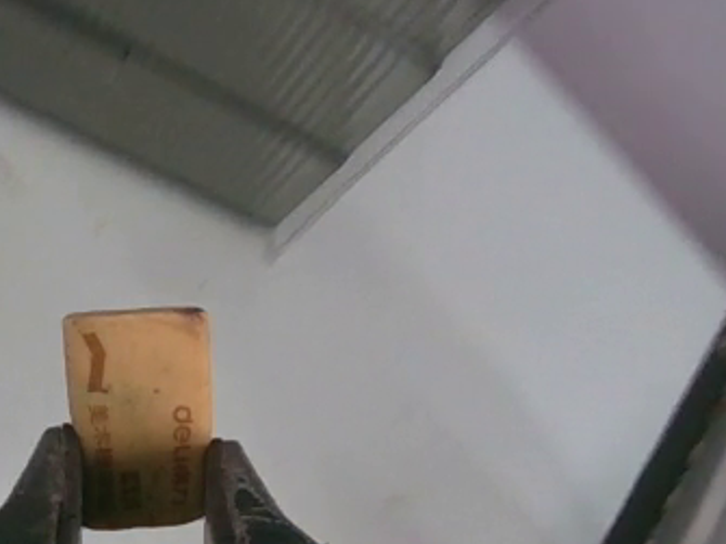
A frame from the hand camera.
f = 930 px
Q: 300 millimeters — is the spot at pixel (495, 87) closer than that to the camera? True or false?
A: False
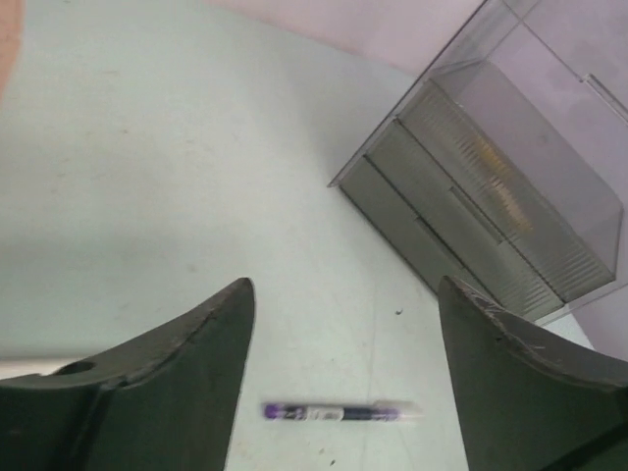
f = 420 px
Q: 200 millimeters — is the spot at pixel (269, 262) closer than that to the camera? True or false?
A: False
